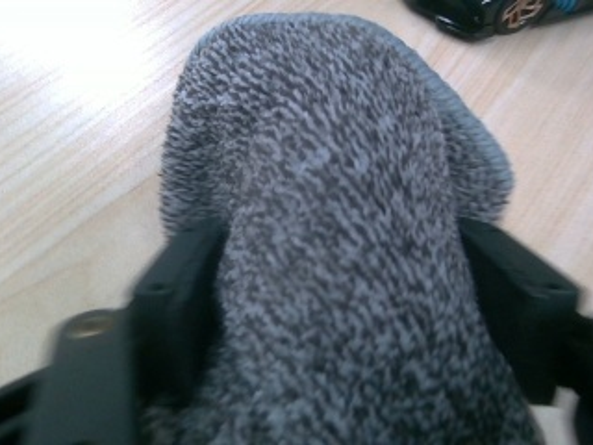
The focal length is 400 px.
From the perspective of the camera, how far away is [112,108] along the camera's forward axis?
5.70 inches

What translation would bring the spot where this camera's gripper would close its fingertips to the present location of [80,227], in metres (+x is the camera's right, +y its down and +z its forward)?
(-0.077, -0.006, 0.010)

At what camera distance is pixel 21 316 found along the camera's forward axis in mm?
111

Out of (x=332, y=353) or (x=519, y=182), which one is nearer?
(x=332, y=353)

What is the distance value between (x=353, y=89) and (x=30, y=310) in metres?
0.105

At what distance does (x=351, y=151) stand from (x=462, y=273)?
31 mm

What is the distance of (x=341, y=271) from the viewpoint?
0.068 meters

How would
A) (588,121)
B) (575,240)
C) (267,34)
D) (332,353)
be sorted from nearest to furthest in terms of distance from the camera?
(332,353) → (267,34) → (575,240) → (588,121)

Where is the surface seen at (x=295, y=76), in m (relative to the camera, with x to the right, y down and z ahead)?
(0.000, -0.032, 0.088)

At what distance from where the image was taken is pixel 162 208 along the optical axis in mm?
107

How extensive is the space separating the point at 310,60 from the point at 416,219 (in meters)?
0.043

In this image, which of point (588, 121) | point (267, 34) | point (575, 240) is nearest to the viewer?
point (267, 34)

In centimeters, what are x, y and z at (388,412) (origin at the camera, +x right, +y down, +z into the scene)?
(1.4, 2.9, 6.1)

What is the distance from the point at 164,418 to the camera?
2.68 inches

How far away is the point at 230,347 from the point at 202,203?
0.137ft

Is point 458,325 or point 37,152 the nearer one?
point 458,325

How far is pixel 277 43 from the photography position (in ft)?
0.305

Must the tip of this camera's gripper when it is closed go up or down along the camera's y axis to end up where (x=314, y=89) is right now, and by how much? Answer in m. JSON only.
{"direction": "up", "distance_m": 0.036}

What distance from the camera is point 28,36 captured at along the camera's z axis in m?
0.162

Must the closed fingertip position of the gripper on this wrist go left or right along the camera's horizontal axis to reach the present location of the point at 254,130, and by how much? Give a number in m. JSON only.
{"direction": "left", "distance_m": 0.019}

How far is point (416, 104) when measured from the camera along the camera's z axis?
3.40 inches

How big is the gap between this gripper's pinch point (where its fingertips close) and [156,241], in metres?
0.051

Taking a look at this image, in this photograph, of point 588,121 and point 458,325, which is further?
point 588,121

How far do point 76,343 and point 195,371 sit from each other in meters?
0.020

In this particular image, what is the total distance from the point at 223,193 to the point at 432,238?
0.049 meters

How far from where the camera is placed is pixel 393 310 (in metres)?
0.065

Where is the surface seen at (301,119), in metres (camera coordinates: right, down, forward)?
(0.001, -0.021, 0.083)
